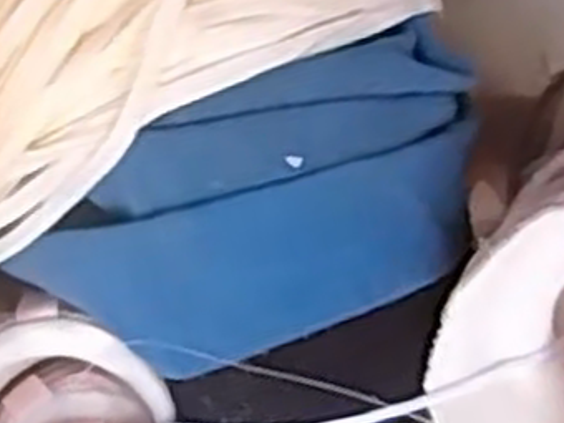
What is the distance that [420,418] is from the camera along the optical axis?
0.408m

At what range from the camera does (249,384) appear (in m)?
0.397

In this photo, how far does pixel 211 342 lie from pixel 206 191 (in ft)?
0.157

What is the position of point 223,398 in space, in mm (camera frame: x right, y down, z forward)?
(-20, 60, 403)

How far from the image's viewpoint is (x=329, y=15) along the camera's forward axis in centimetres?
39.5

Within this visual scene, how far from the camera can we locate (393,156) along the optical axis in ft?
1.351

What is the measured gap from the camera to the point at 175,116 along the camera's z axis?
1.283 ft

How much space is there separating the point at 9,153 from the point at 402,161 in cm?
12.9

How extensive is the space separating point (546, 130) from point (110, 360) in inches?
9.27

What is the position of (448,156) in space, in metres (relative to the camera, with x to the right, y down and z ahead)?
(0.055, -0.019, 0.429)

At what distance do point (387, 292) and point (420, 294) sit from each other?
0.014m

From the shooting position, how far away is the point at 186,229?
1.282 ft

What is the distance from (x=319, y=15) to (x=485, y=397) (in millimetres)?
138

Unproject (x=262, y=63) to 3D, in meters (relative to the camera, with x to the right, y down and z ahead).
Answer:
(-0.006, -0.048, 0.395)

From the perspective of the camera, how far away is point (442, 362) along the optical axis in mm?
407

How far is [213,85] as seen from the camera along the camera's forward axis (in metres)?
0.392

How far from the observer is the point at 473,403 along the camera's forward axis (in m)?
0.423

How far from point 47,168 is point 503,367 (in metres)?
0.167
